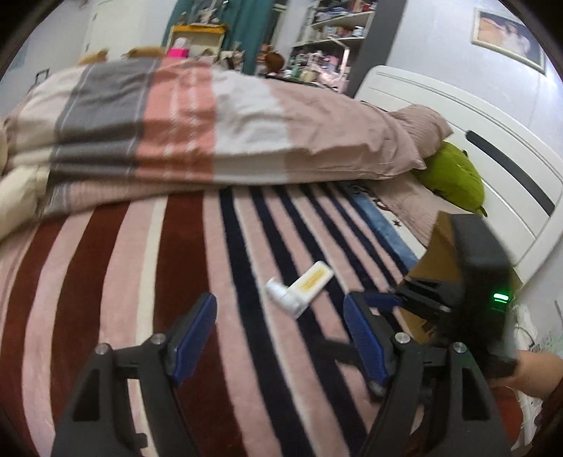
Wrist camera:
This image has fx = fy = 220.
If you measured straight from the point at (144, 115) to the point at (311, 380) with a ruler, what would you get?
=> 50.3 centimetres
If you measured straight from the point at (138, 320) to the point at (276, 100) with a ruler, what would you get?
=> 52.9 centimetres
If you measured straight from the point at (152, 112) to the point at (167, 224) with a ruler, what would you get?
=> 22.8 centimetres
whether the point at (400, 263) is farther from the viewer than the point at (144, 115)
Return a boolean.
=> true
In terms of distance from the camera, does the point at (152, 112) exceed the point at (276, 100)? Return a boolean.
=> false
